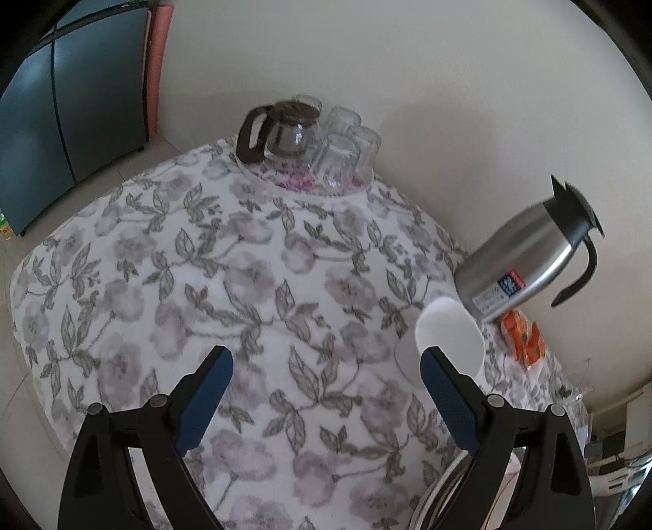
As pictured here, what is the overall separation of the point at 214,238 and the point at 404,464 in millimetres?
366

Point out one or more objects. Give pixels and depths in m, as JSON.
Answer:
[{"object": "squarish bowl", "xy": [452, 334], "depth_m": 0.305}]

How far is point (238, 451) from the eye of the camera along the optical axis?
190mm

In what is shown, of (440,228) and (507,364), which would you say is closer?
(507,364)

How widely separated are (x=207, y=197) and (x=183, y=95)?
880 mm

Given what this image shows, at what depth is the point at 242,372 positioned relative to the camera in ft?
0.76

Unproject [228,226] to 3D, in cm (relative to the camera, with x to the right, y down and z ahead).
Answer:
(-13.1, -7.3, 31.7)

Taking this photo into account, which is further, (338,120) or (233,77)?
(233,77)

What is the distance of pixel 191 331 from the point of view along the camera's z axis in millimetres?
235

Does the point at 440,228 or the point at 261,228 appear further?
the point at 440,228

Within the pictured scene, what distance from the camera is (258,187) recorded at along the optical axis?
37.4 cm

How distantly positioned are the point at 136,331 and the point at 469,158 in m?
0.59

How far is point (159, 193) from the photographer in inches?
12.17

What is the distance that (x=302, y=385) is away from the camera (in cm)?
24.5

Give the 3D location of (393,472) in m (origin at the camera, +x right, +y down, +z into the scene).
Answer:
(0.078, 0.219, 0.215)

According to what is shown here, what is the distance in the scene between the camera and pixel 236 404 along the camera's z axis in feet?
0.70

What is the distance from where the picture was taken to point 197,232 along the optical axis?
29.7 centimetres

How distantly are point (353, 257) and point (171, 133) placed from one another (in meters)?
1.22
